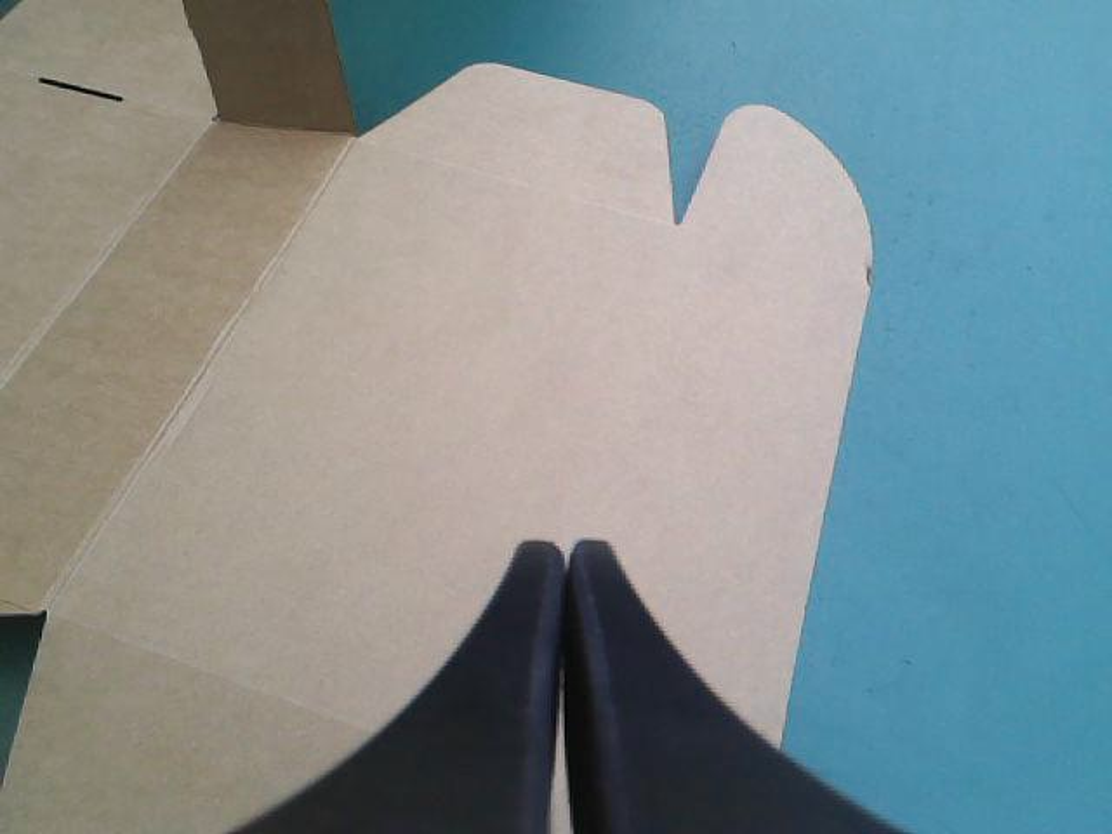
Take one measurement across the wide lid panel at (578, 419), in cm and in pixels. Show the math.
Actual size ≈ 28.2 cm
Edges: (222, 349), (829, 469)
Size in pixels = √((829 − 222)² + (469 − 349)²) = 619 px
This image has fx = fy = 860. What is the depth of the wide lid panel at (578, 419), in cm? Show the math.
Depth = focal length × actual size / size in pixels = 860 × 28.2 / 619 = 39.2 cm
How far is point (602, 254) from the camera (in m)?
0.44
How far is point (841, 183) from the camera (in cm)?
46.5
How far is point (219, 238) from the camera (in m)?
0.44
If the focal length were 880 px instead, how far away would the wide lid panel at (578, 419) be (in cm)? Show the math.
Depth = focal length × actual size / size in pixels = 880 × 28.2 / 619 = 40.1 cm
